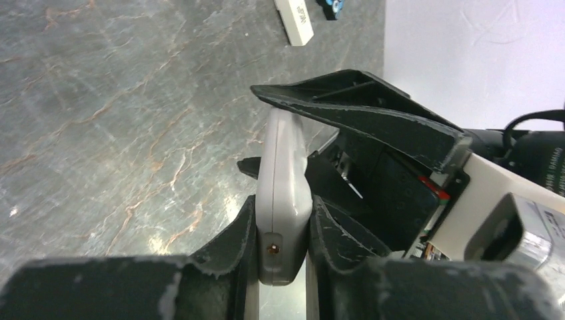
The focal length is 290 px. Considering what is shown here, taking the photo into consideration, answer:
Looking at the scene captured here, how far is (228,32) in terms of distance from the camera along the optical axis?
0.313m

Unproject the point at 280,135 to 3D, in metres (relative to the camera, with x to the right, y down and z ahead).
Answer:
(-0.003, -0.012, 0.134)

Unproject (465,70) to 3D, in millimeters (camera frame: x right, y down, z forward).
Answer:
(412, -209, 660)

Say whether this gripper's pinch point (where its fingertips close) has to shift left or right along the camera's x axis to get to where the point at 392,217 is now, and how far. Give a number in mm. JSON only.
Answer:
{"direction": "right", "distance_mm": 68}

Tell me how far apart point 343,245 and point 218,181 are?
289 mm

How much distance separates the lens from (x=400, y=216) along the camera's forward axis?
0.574 ft

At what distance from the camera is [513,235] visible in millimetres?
112

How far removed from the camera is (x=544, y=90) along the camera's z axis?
59.7 centimetres

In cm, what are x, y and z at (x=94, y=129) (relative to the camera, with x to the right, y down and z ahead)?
(-15.4, -2.5, 22.8)

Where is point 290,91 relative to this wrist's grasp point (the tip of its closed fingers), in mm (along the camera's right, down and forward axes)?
(4, -62, 31)

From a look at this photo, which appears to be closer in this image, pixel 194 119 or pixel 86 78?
pixel 86 78

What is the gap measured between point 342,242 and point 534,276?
0.053 meters

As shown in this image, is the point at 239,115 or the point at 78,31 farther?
the point at 239,115

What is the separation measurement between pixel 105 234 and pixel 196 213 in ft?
0.321

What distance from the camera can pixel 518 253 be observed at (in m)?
0.108

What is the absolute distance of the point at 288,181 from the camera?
102 millimetres

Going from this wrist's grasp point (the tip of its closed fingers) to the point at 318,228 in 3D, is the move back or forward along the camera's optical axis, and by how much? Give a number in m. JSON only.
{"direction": "back", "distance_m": 0.054}

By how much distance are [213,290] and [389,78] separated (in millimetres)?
813

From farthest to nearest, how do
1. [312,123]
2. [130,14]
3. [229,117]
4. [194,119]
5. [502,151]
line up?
[312,123] > [229,117] > [194,119] > [130,14] > [502,151]

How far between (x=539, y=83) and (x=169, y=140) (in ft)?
2.392

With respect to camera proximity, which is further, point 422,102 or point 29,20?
point 422,102

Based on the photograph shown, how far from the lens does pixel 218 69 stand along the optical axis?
31.4cm

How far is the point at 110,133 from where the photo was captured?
23.9 centimetres

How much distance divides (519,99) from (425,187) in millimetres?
658

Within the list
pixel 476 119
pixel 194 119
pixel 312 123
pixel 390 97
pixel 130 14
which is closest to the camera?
pixel 390 97

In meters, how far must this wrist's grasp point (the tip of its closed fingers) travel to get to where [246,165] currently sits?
0.065

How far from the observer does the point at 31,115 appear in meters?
0.196
